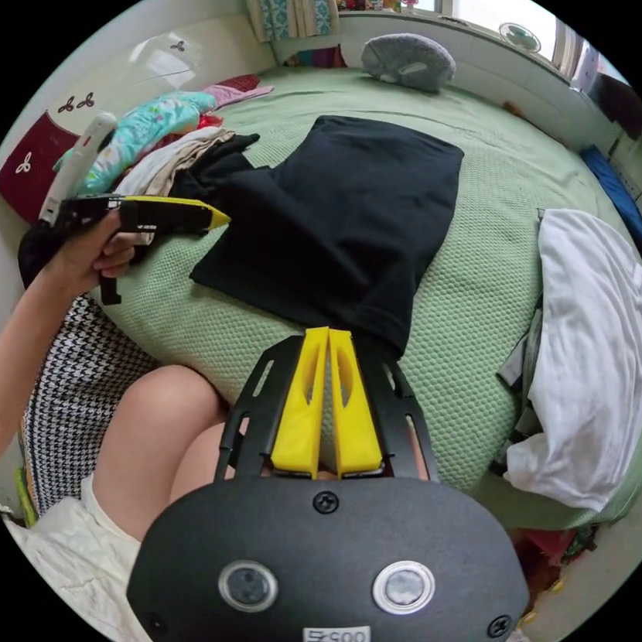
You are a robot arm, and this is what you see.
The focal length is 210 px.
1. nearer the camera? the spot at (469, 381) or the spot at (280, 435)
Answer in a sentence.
The nearer to the camera, of the spot at (469, 381) and the spot at (280, 435), is the spot at (280, 435).
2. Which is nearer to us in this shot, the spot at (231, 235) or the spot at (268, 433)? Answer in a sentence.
Of the spot at (231, 235) and the spot at (268, 433), the shallower in depth is the spot at (268, 433).
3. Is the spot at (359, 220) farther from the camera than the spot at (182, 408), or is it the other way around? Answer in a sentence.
Measured from the camera, the farther of the spot at (359, 220) and the spot at (182, 408) is the spot at (359, 220).
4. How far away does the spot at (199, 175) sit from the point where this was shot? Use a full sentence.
The distance between the camera and the spot at (199, 175) comes out to 30.6 cm.
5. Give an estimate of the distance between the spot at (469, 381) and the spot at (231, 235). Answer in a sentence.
The spot at (469, 381) and the spot at (231, 235) sit about 32.2 cm from each other.
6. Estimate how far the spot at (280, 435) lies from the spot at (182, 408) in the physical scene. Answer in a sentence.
Between the spot at (182, 408) and the spot at (280, 435), the distance is 19.4 cm.
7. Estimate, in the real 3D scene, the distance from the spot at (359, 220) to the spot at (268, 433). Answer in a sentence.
The direct distance between the spot at (359, 220) and the spot at (268, 433) works out to 24.7 cm.
